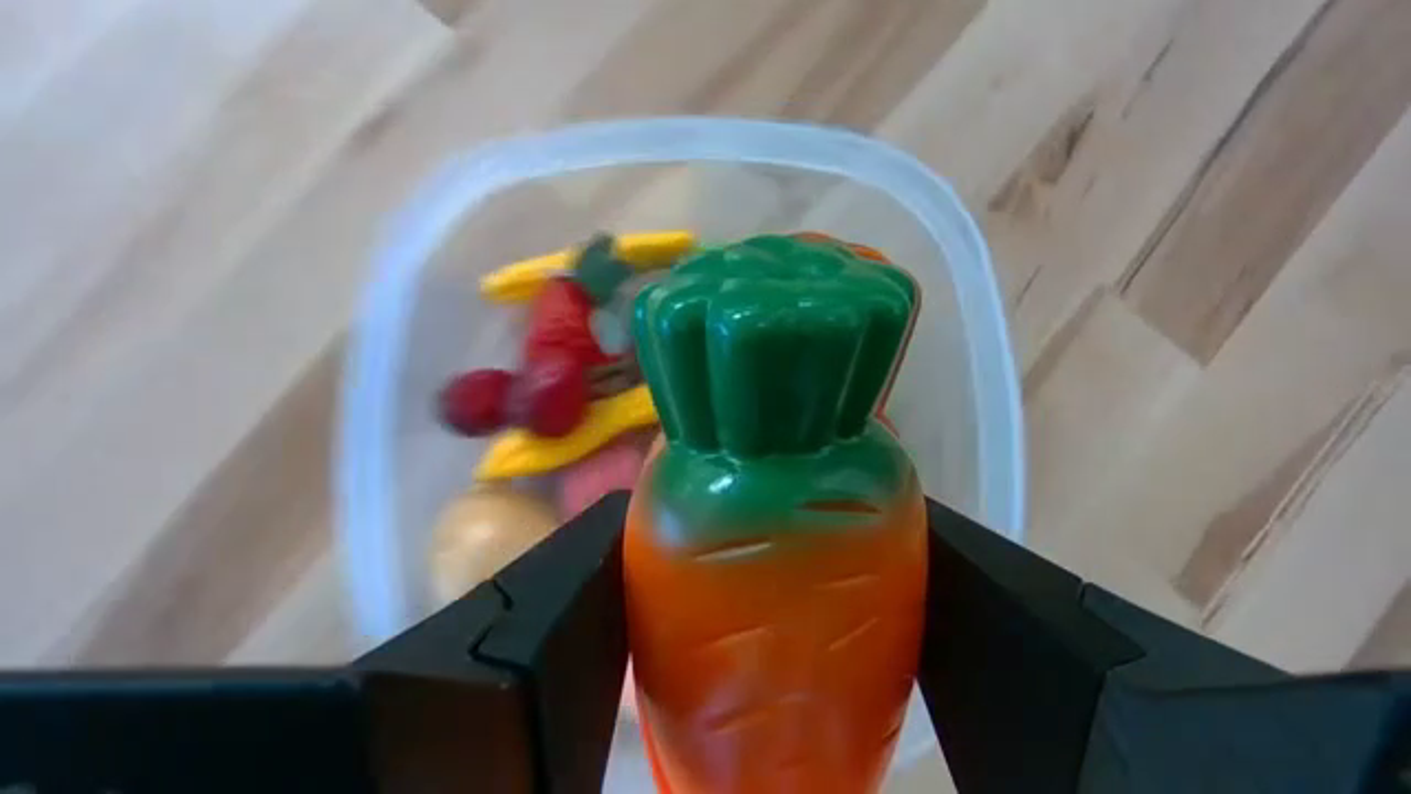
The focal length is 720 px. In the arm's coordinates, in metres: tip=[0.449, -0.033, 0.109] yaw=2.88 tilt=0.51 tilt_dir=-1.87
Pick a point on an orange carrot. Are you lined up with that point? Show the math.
Orange carrot: at (770, 561)
Spot straight below the gripper: (777, 528)
Gap right in the image ≈ -0.005 m
Gap up in the image ≈ -0.002 m
Image right, in the arm's axes = (cos(yaw), sin(yaw)) = (cos(2.88), sin(2.88)) = (-0.966, 0.259)
Image up, in the arm's axes = (-sin(yaw), cos(yaw)) = (-0.259, -0.966)
Move = gap right · image right + gap up · image up = -0.005 · (-0.966, 0.259) + (-0.002) · (-0.259, -0.966) = (0.005, 0.001) m
New position = tip + move = (0.449, -0.033) + (0.005, 0.001) = (0.454, -0.032) m
Length of the move = √(0.005² + 0.001²) = 0.005 m
Lined up (within 0.02 m)? 0.005 < 0.02, so yes
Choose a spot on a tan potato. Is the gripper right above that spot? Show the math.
Tan potato: at (477, 537)
Spot straight below the gripper: (777, 528)
Gap right in the image ≈ -0.071 m
Gap up in the image ≈ -0.003 m
Image right, in the arm's axes = (cos(yaw), sin(yaw)) = (cos(2.88), sin(2.88)) = (-0.966, 0.259)
Image up, in the arm's axes = (-sin(yaw), cos(yaw)) = (-0.259, -0.966)
Move = gap right · image right + gap up · image up = -0.071 · (-0.966, 0.259) + (-0.003) · (-0.259, -0.966) = (0.069, -0.015) m
New position = tip + move = (0.449, -0.033) + (0.069, -0.015) = (0.518, -0.048) m
Length of the move = √(0.069² + (-0.015)²) = 0.071 m
Lined up (within 0.02 m)? 0.071 ≥ 0.02, so no
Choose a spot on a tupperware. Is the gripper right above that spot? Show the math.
Tupperware: at (968, 378)
Spot straight below the gripper: (777, 528)
Gap right in the image ≈ 0.073 m
Gap up in the image ≈ 0.045 m
Image right, in the arm's axes = (cos(yaw), sin(yaw)) = (cos(2.88), sin(2.88)) = (-0.966, 0.259)
Image up, in the arm's axes = (-sin(yaw), cos(yaw)) = (-0.259, -0.966)
Move = gap right · image right + gap up · image up = 0.073 · (-0.966, 0.259) + 0.045 · (-0.259, -0.966) = (-0.082, -0.025) m
New position = tip + move = (0.449, -0.033) + (-0.082, -0.025) = (0.367, -0.058) m
Length of the move = √((-0.082)² + (-0.025)²) = 0.086 m
Lined up (within 0.02 m)? 0.086 ≥ 0.02, so no
